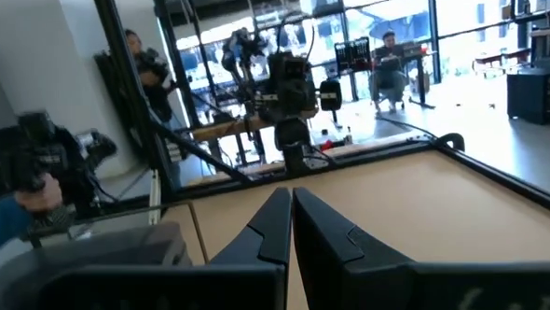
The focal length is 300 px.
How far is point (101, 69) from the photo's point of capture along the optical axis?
10.672 feet

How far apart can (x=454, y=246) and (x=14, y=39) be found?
152.37 inches

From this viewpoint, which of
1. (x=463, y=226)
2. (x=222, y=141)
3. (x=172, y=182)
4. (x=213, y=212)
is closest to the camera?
(x=463, y=226)

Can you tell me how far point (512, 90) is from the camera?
10.519 ft

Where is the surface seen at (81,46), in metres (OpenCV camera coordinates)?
(-1.965, -1.104, 3.001)

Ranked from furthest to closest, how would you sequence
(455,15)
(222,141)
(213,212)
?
(455,15) > (222,141) > (213,212)

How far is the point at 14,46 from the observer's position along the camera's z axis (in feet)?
9.338

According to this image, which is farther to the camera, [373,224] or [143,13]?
[143,13]

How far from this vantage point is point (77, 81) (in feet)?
9.863

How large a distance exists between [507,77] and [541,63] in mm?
440

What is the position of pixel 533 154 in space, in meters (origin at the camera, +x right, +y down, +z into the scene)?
(2.094, -0.004, 2.462)

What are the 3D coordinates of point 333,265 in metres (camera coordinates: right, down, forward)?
(0.012, 0.024, 0.065)

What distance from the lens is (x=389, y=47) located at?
12.847 ft

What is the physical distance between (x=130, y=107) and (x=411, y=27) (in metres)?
4.135

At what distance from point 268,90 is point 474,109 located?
4145 millimetres

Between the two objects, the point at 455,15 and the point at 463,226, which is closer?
the point at 463,226

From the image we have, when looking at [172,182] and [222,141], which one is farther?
[222,141]

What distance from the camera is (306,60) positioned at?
2.025ft

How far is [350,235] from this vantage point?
2.79 inches

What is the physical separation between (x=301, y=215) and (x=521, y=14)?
185.08 inches

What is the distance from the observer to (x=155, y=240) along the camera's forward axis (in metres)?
0.333

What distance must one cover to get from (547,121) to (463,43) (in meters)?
1.451

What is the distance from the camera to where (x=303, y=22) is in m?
3.788
